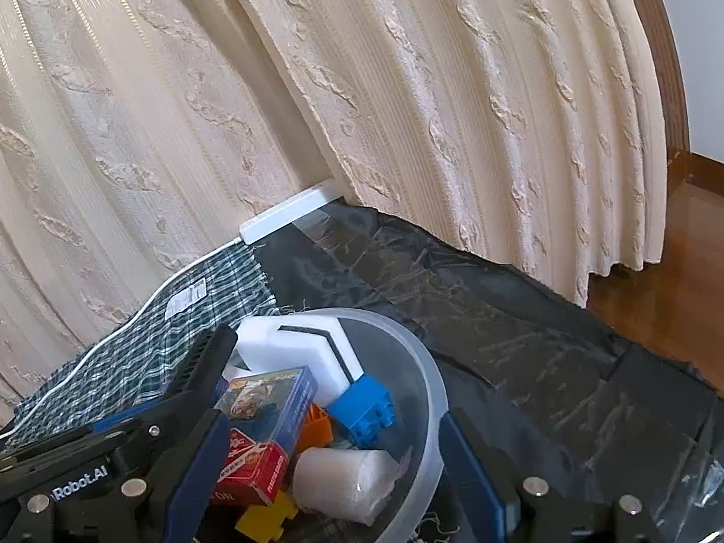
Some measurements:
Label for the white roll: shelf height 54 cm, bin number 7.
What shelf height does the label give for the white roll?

The label gives a shelf height of 54 cm.

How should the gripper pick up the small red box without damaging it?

Grip its sides gently.

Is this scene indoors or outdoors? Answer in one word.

Indoors

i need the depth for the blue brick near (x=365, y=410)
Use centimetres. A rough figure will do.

19

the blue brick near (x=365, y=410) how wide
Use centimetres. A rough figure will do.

3

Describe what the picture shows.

A black robot gripper reaches over a clear round tub of small boxes, toy blocks and a white roll, with cream curtains behind it.

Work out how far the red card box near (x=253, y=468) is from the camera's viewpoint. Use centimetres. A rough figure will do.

15

